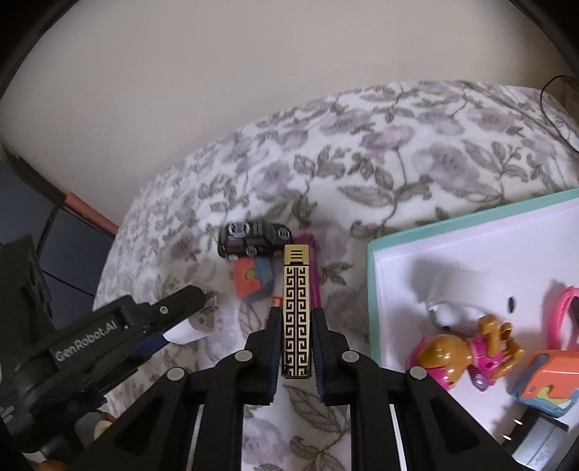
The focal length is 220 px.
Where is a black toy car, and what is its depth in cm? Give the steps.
Position in the image: (253, 236)
Edges: (217, 242), (291, 233)
Span in pixels = sqrt((291 - 217)**2 + (242 - 233)**2) = 75 px
Physical span ~ 7.1 cm
Distance from the camera = focal length * physical span / span in pixels = 220 * 7.1 / 75 = 20.8 cm
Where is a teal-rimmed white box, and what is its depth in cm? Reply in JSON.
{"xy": [373, 290], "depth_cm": 14.1}
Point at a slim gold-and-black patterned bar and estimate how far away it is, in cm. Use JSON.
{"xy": [297, 312], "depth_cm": 11.7}
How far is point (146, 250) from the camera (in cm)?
41.0
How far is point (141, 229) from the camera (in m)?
0.486
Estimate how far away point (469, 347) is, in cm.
9.1
